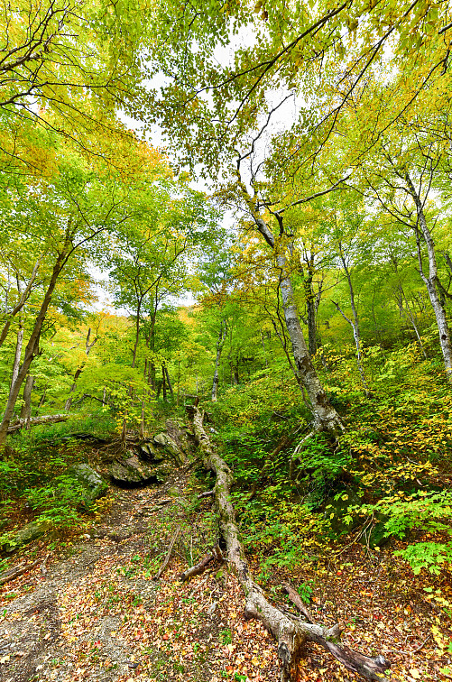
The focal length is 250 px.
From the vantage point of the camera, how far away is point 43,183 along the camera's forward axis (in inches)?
302

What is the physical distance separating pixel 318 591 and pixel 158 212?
1266 cm

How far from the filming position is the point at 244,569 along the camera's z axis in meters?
3.93

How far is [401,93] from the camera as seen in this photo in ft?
17.7

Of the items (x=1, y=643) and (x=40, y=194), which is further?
(x=40, y=194)

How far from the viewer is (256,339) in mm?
18720

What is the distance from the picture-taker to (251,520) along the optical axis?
5.29 metres

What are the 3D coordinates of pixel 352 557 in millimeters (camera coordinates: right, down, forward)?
(2013, 3432, 3935)

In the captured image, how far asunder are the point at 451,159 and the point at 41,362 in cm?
1854

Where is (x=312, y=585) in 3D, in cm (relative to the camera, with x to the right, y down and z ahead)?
(131, 368, 372)

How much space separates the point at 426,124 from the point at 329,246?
16.3 feet

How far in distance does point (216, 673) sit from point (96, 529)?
4055 mm

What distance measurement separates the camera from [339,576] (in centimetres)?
373

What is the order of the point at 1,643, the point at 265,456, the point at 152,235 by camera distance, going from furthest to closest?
the point at 152,235, the point at 265,456, the point at 1,643

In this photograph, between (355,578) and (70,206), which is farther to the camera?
(70,206)

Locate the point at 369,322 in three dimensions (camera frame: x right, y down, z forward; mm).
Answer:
(12760, -1657, 21959)

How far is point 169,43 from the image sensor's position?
4125mm

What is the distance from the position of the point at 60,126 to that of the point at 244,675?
34.5 feet

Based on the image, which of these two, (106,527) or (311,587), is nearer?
(311,587)

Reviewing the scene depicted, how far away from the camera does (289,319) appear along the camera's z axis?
667cm

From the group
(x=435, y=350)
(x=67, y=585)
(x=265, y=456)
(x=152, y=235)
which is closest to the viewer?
(x=67, y=585)

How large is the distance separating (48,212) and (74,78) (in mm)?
3776

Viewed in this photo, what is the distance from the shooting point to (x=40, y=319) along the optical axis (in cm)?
788
